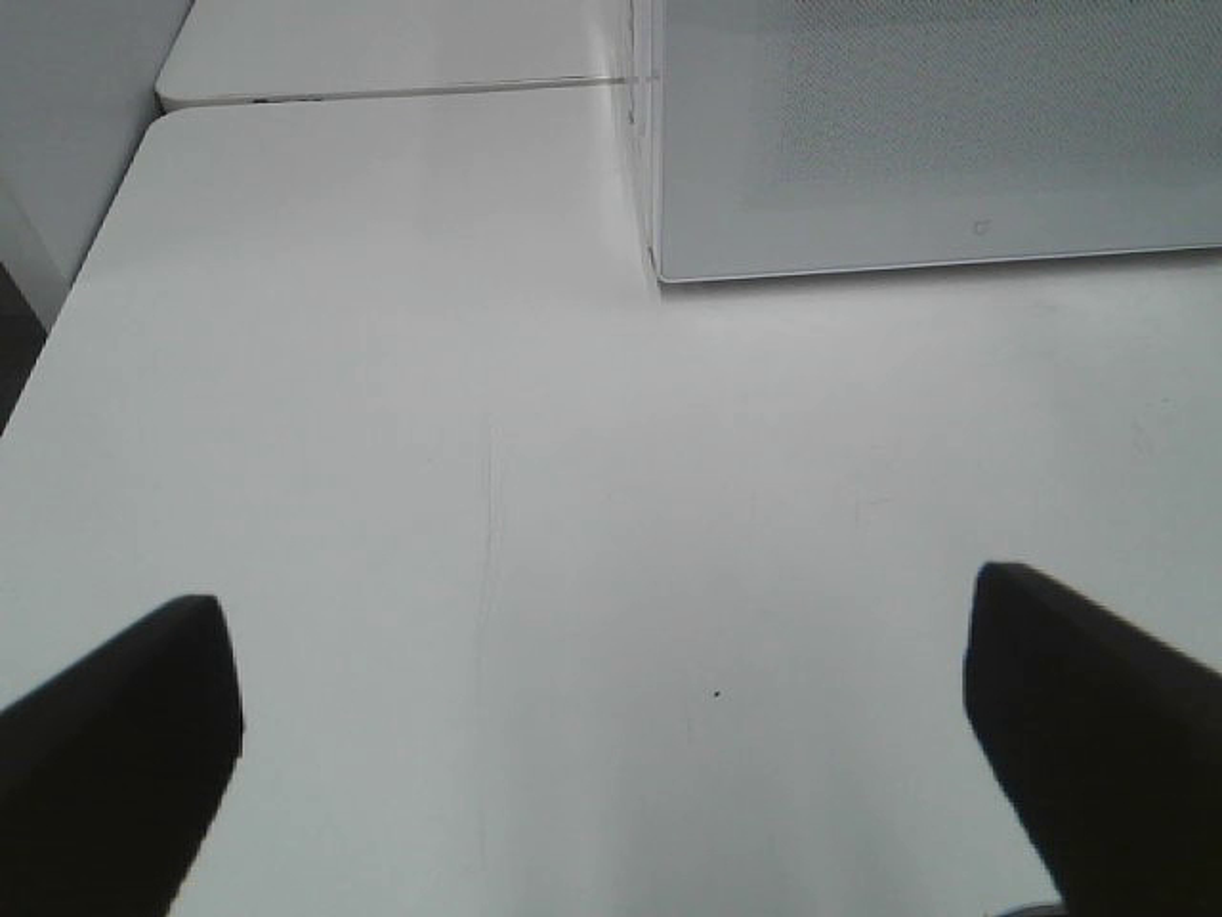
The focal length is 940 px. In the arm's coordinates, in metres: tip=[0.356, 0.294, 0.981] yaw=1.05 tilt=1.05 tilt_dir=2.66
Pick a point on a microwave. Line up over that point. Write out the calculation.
Microwave: pixel (812, 134)
Where the gripper would land: below the picture
Error right in the picture ≈ 0.094 m
Error up in the picture ≈ 0.344 m
Picture right, in the arm's axes = (cos(yaw), sin(yaw)) = (cos(1.05), sin(1.05)) = (0.498, 0.867)
Picture up, in the arm's axes = (-sin(yaw), cos(yaw)) = (-0.867, 0.498)
Move = error right × picture right + error up × picture up = 0.094 × (0.498, 0.867) + 0.344 × (-0.867, 0.498) = (-0.251, 0.253) m
Target = tip + move = (0.356, 0.294) + (-0.251, 0.253) = (0.105, 0.547) m
Length of the move = √((-0.251)² + 0.253²) = 0.356 m
Lined up already (within 0.02 m)? 0.356 ≥ 0.02, so no
